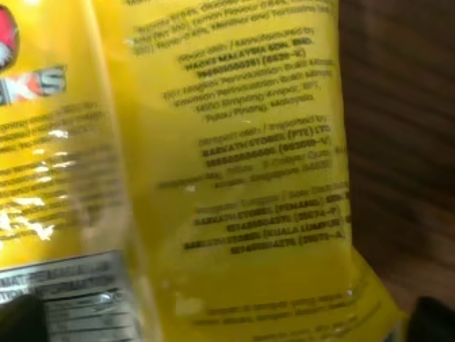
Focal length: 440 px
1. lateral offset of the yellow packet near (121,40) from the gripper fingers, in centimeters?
Around 1.9 centimeters to the left.
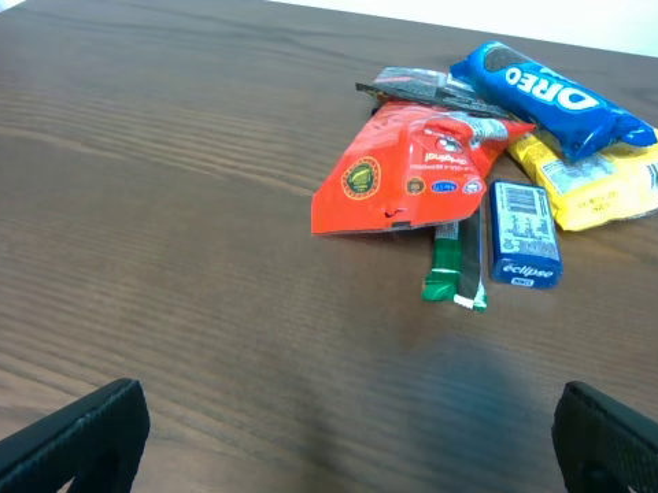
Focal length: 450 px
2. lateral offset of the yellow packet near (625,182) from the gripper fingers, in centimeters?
Around 18.7 centimeters to the right.
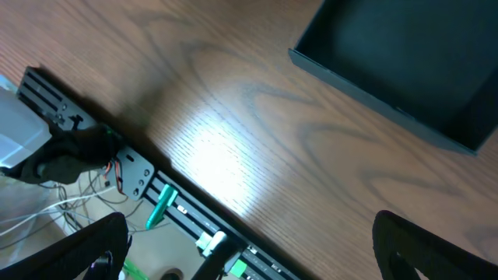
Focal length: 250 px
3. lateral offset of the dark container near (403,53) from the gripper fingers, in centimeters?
Around 18.8 centimeters to the right.
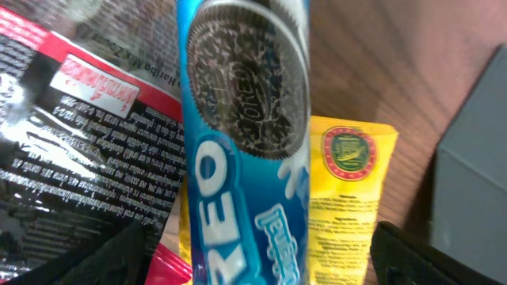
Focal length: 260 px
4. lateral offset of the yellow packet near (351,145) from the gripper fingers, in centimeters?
Around 4.7 centimeters to the right.
